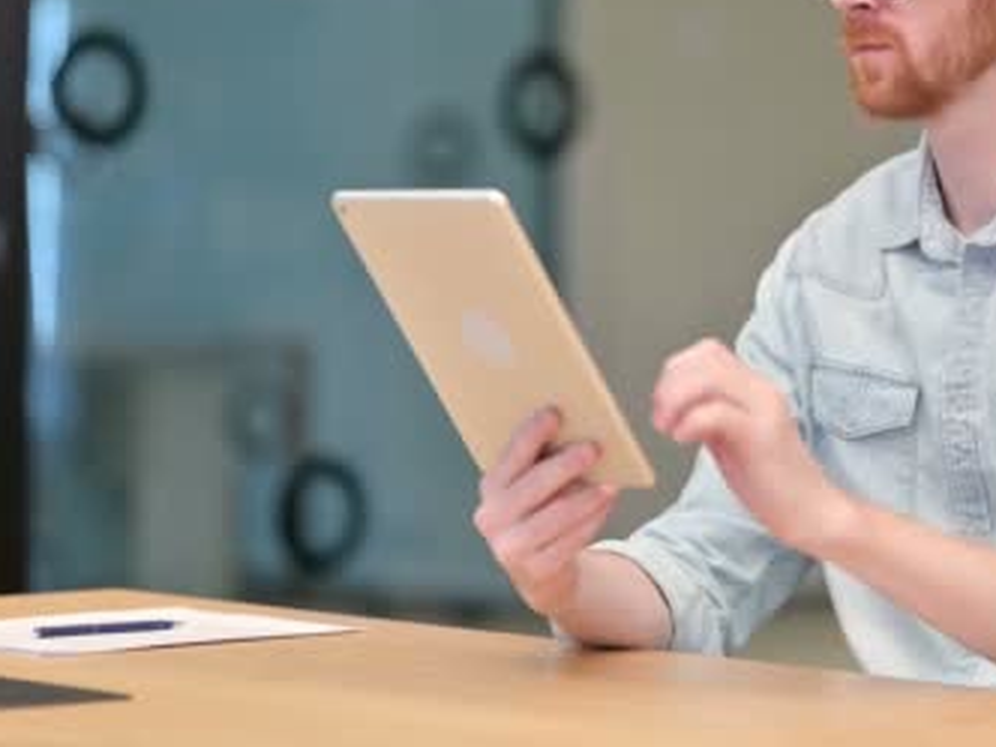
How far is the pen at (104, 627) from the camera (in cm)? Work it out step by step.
Opposite edges: (34, 632), (177, 623)
True size parallel to the image plane ≈ 10.7 cm
Size in pixels = sqrt((177 - 34)^2 + (632 - 623)^2) = 143 px
Focal length ≈ 3440 px
Depth = focal length * true size / size in pixels = 3440 * 10.7 / 143 = 257.4 cm
